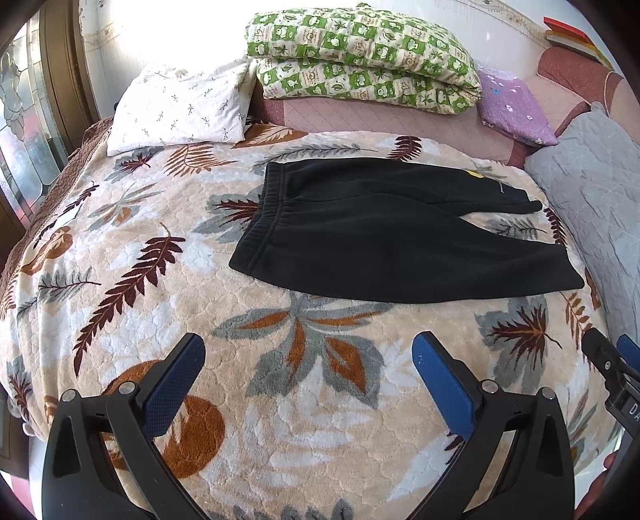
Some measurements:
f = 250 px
The spot at pixel (389, 197) is at a depth of 31.8 centimeters.
The camera sees the leaf-patterned blanket @ (159, 320) at a depth of 21.6 centimeters.
As the crow flies, the spot at pixel (365, 177) to the leaf-patterned blanket @ (159, 320) is 34.0 centimeters.
The camera's distance to the spot at pixel (376, 74) comes out to 38.6 centimeters.
The 3D distance between the spot at pixel (173, 444) and the spot at pixel (360, 168) comes to 43.0 centimeters.
For the spot at pixel (277, 193) versus the spot at pixel (251, 71), closer to the camera is the spot at pixel (277, 193).
The camera sees the spot at pixel (173, 444) at a depth of 13.8 centimeters.
